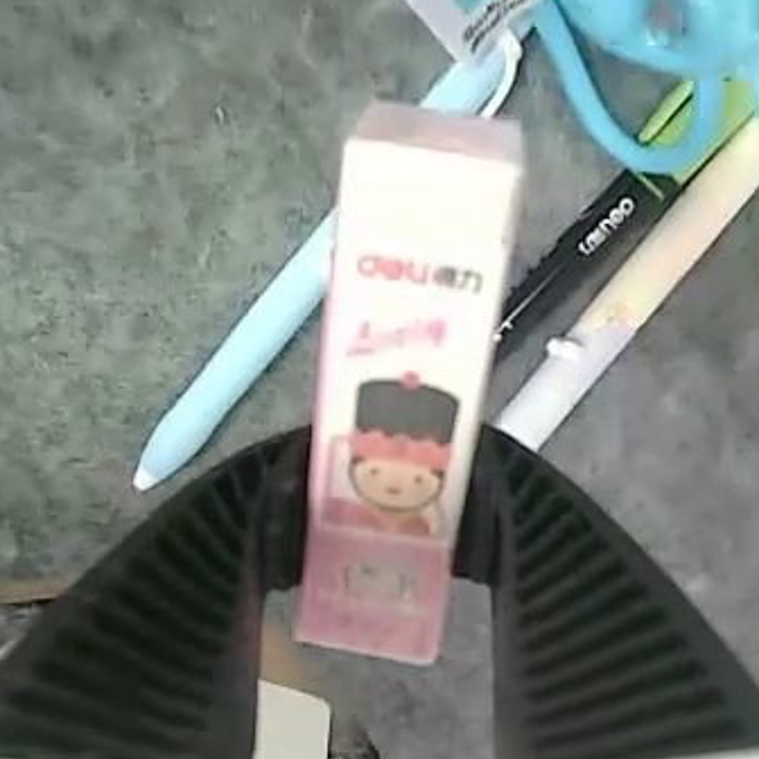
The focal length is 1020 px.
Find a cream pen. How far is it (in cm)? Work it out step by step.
Location: (676, 267)
Edge pixels: (621, 266), (662, 301)
Apparent span = √((662 - 621)² + (301 - 266)²) = 54 px
Physical span ≈ 1.3 cm
Distance from the camera = focal length · physical span / apparent span = 1020 · 1.3 / 54 = 24.6 cm
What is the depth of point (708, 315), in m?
0.250
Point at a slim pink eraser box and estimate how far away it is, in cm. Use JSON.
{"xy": [400, 400], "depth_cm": 11.4}
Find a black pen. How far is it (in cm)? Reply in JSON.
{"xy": [568, 272], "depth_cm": 24.1}
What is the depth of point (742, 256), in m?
0.247
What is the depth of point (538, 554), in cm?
10.8
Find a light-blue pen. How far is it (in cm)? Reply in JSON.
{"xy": [272, 333], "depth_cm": 23.5}
